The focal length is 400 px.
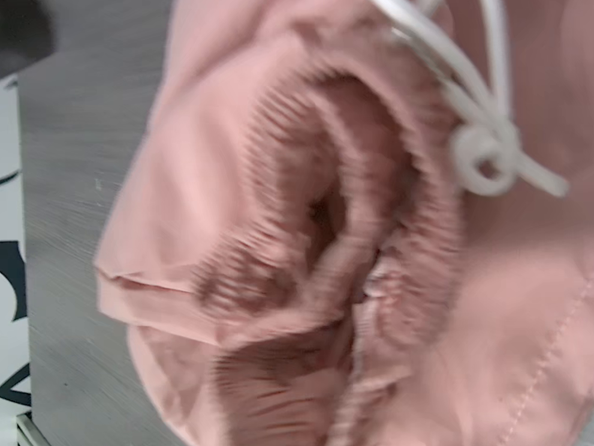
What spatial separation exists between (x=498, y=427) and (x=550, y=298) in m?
0.06

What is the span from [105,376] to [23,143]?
36.3cm

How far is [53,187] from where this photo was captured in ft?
1.87

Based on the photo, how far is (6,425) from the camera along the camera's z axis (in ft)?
2.28

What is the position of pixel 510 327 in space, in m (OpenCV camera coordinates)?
(0.086, 0.039, 0.147)

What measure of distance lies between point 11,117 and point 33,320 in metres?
0.27

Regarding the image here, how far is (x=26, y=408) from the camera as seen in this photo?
27.95 inches

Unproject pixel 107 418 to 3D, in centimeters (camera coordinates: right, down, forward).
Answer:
(-19.6, 19.8, 46.5)

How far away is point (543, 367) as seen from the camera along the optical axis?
13.7 cm

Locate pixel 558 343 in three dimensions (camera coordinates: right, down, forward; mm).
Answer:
(98, 42, 134)

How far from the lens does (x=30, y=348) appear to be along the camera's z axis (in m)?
0.66

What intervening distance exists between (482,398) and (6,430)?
783mm

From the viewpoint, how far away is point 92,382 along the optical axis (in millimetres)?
489

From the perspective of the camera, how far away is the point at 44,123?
586 mm

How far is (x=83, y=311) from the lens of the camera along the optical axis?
19.90 inches

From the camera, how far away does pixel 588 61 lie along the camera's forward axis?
124mm
